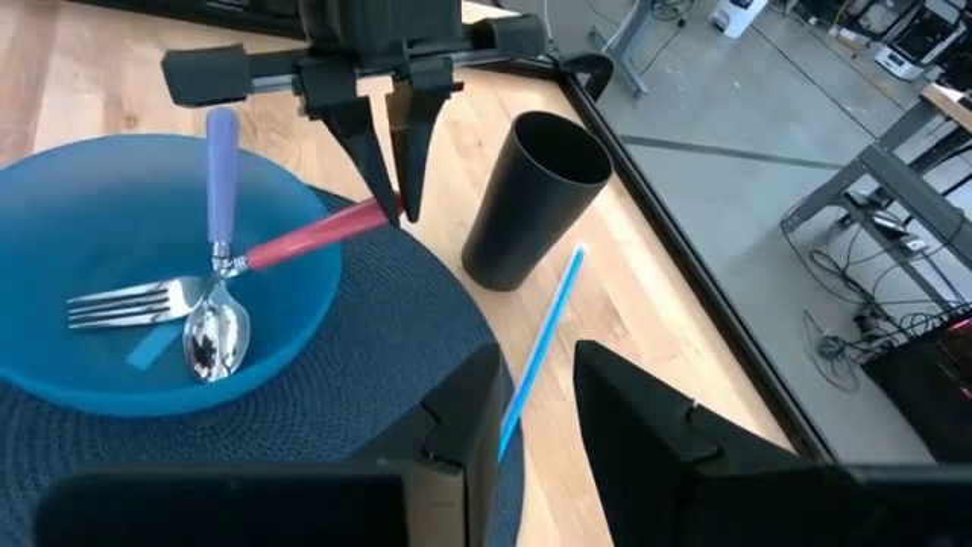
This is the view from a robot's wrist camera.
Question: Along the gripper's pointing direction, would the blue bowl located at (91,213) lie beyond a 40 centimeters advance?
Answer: nope

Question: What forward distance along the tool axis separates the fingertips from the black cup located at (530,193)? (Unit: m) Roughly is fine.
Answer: Something like 0.23 meters.

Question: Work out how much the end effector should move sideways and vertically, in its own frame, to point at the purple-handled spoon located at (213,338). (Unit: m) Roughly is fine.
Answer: It's 0.16 meters to the left and 0.07 meters down in the gripper's frame.

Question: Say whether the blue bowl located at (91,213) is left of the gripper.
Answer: yep

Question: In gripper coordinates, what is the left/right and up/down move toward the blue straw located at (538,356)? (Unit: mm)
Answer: The in-plane displacement from the gripper axis to the blue straw located at (538,356) amounts to 28 millimeters to the right and 133 millimeters down.

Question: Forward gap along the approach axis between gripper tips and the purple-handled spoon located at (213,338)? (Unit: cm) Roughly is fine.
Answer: 15 centimeters in the pointing direction.

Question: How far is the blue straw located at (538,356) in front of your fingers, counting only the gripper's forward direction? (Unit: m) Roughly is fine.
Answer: 0.23 meters.

